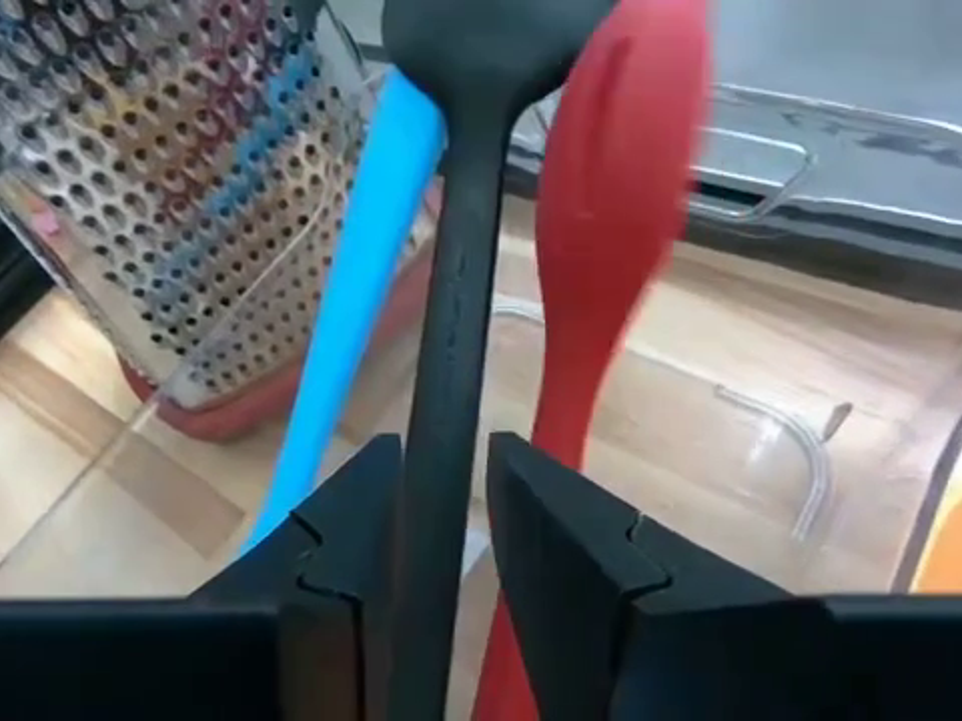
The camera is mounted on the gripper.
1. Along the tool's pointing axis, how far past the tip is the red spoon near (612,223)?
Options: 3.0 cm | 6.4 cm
6.4 cm
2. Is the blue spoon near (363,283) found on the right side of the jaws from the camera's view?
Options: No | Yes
No
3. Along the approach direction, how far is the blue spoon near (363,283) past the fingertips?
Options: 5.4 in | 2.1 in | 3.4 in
3.4 in
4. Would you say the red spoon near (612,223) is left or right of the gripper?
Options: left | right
right
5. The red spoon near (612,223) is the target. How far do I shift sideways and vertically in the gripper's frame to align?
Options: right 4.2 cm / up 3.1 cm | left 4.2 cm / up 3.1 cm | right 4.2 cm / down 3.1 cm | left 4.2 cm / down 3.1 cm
right 4.2 cm / up 3.1 cm
